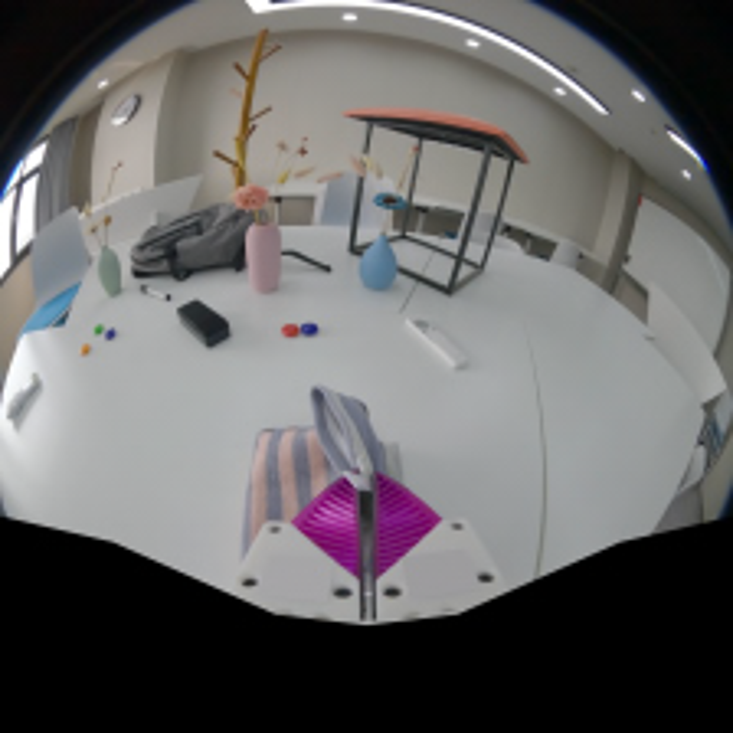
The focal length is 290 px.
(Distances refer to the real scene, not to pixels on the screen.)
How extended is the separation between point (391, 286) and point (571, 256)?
303.4 centimetres

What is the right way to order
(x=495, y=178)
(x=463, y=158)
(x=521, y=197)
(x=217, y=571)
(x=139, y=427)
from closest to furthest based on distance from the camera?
(x=217, y=571)
(x=139, y=427)
(x=463, y=158)
(x=495, y=178)
(x=521, y=197)

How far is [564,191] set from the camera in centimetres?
232.2

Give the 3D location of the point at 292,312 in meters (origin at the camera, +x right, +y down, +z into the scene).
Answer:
(-0.145, -0.104, 0.541)

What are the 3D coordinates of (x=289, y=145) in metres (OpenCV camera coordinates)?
(-0.679, -1.928, 1.877)

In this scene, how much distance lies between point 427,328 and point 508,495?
333mm

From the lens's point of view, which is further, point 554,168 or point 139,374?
point 554,168

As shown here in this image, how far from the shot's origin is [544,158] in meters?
2.049

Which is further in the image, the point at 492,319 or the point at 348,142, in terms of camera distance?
the point at 348,142

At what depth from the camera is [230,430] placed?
0.321 metres

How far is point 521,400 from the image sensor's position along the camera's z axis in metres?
0.432

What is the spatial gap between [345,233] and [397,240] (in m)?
0.198

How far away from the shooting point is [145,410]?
0.310m

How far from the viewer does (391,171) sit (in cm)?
218.2

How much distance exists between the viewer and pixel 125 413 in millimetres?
296

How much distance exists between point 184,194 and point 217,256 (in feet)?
3.500

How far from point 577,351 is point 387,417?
1.917 feet

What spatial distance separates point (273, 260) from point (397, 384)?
1.199ft

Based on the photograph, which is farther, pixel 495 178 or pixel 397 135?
pixel 495 178

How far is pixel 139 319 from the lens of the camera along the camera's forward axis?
46.4 cm

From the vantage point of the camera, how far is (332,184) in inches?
53.41

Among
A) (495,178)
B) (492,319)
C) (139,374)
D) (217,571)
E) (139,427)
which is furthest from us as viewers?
(495,178)

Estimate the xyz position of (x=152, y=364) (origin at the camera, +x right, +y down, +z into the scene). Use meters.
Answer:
(-0.357, -0.001, 0.376)
